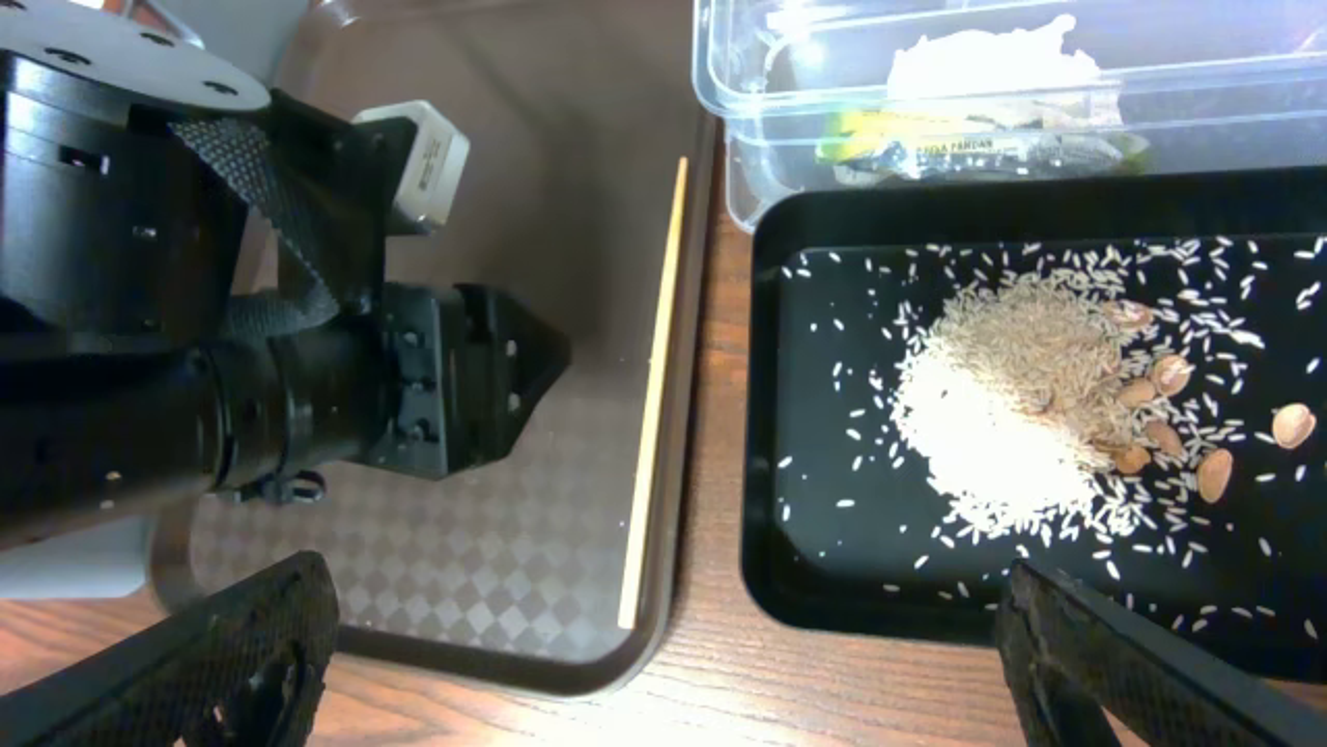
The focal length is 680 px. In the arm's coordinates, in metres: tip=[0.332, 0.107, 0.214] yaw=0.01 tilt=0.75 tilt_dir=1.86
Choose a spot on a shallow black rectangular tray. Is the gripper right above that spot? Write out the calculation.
Shallow black rectangular tray: at (826, 550)
Spot straight below the gripper: (780, 587)
Error right in the image: about 0.020 m
Error up in the image: about 0.016 m
Image right, in the arm's axes = (cos(yaw), sin(yaw)) = (cos(0.01), sin(0.01)) = (1.000, 0.010)
Image up, in the arm's axes = (-sin(yaw), cos(yaw)) = (-0.010, 1.000)
Move = error right * image right + error up * image up = 0.020 * (1.000, 0.010) + 0.016 * (-0.010, 1.000) = (0.020, 0.016) m
Target = tip + move = (0.332, 0.107) + (0.020, 0.016) = (0.352, 0.123) m
Length of the move = sqrt(0.020^2 + 0.016^2) = 0.026 m
Lined up (within 0.02 m)? 0.026 >= 0.02, so no
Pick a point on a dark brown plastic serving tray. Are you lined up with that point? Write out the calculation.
Dark brown plastic serving tray: at (477, 559)
Spot straight below the gripper: (780, 587)
Error right in the image: about -0.150 m
Error up in the image: about 0.011 m
Image right, in the arm's axes = (cos(yaw), sin(yaw)) = (cos(0.01), sin(0.01)) = (1.000, 0.010)
Image up, in the arm's axes = (-sin(yaw), cos(yaw)) = (-0.010, 1.000)
Move = error right * image right + error up * image up = -0.150 * (1.000, 0.010) + 0.011 * (-0.010, 1.000) = (-0.150, 0.009) m
Target = tip + move = (0.332, 0.107) + (-0.150, 0.009) = (0.182, 0.116) m
Length of the move = sqrt((-0.150)^2 + 0.009^2) = 0.150 m
Lined up (within 0.02 m)? 0.150 >= 0.02, so no
